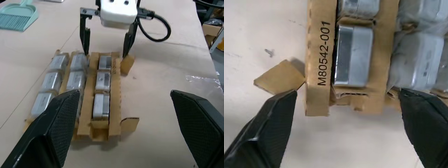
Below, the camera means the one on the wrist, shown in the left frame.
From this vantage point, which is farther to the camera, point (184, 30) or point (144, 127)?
point (184, 30)

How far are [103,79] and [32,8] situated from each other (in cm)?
44.3

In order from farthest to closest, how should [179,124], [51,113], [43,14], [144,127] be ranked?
1. [43,14]
2. [144,127]
3. [179,124]
4. [51,113]

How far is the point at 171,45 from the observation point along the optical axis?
367 millimetres

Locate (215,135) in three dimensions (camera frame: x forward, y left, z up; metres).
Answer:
(0.059, -0.044, -0.022)

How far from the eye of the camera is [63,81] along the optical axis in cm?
25.3

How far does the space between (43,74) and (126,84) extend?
0.191 meters

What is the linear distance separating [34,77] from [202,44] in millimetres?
432

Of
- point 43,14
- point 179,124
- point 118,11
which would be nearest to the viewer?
point 179,124

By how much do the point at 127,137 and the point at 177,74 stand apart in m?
0.179

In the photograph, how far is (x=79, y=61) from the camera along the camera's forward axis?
0.269 metres

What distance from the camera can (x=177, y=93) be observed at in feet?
0.307

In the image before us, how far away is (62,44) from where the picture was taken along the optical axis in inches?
15.10

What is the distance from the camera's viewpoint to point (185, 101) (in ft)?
0.269

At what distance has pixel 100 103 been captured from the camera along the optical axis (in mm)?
215

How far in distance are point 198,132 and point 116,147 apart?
0.165 m

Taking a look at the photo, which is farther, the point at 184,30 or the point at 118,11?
the point at 184,30

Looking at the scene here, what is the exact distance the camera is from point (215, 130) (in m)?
0.059

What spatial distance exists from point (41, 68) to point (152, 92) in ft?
0.851

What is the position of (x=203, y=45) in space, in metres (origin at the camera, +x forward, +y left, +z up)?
(0.367, -0.243, 0.104)

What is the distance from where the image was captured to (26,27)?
0.441 m

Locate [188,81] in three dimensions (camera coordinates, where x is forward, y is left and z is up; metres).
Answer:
(0.292, -0.161, 0.007)

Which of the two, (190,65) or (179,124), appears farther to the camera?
(190,65)
